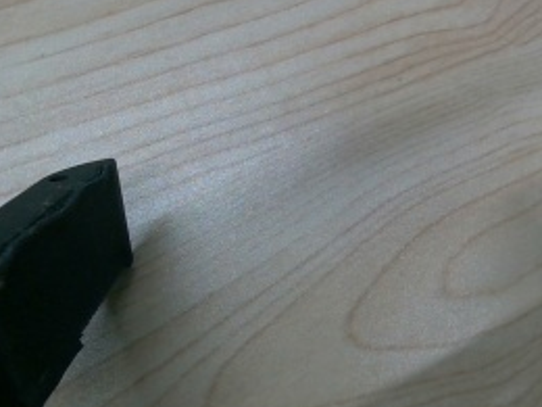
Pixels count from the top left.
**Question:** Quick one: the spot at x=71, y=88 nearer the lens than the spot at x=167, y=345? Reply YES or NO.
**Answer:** NO

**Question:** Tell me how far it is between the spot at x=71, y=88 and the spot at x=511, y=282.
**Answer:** They're about 12.6 centimetres apart.

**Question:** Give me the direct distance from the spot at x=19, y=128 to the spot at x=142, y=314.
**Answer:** 6.1 centimetres or so.

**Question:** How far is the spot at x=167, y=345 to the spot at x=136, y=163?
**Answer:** Straight line: 4.6 centimetres.

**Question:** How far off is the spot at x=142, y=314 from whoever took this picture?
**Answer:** It's roughly 10.9 centimetres from the lens.

